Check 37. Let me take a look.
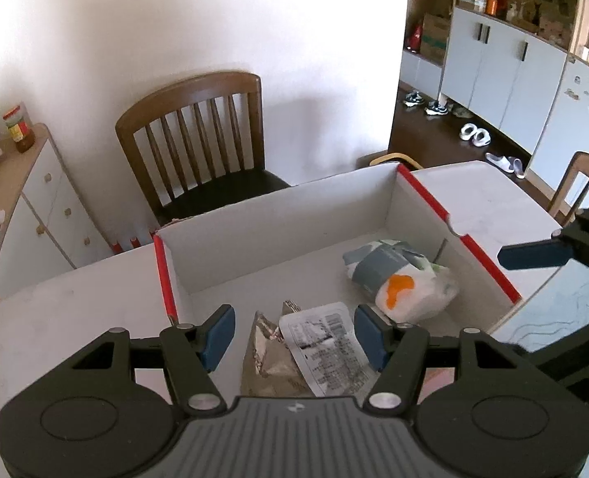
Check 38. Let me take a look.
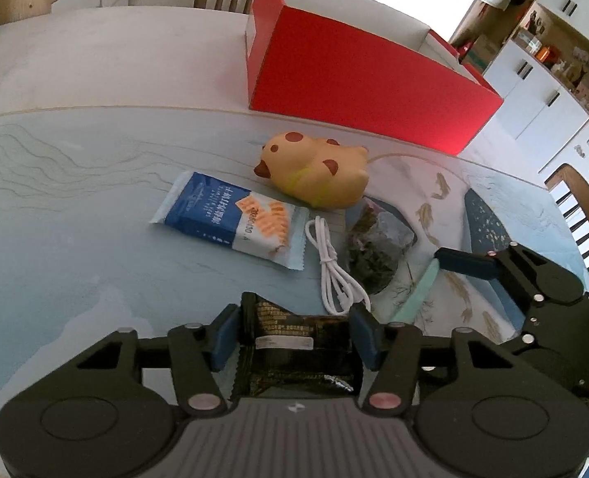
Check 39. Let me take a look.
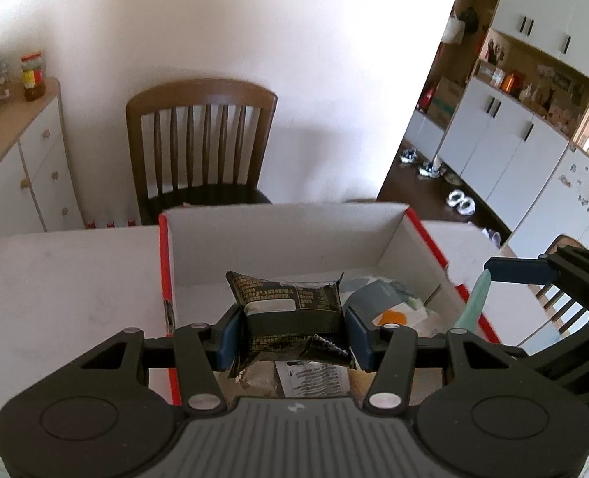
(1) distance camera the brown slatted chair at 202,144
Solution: 91.5 cm
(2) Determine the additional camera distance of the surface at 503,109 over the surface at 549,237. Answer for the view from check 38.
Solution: 147.8 cm
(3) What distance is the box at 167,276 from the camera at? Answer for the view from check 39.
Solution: 21.5 cm
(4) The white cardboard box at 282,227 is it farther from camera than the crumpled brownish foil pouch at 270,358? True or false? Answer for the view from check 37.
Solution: true
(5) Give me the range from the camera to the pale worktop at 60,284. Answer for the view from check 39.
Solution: 28.2 cm
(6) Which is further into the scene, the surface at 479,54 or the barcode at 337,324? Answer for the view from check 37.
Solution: the surface at 479,54
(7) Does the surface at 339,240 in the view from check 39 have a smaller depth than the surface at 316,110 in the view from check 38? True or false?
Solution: false
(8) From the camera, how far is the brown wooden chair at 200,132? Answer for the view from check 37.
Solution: 89.4 cm
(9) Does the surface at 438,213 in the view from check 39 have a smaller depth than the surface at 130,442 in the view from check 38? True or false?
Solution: false
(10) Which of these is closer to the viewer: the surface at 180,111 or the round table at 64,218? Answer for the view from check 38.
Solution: the round table at 64,218
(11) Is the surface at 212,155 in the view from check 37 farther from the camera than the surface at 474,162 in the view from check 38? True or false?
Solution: true
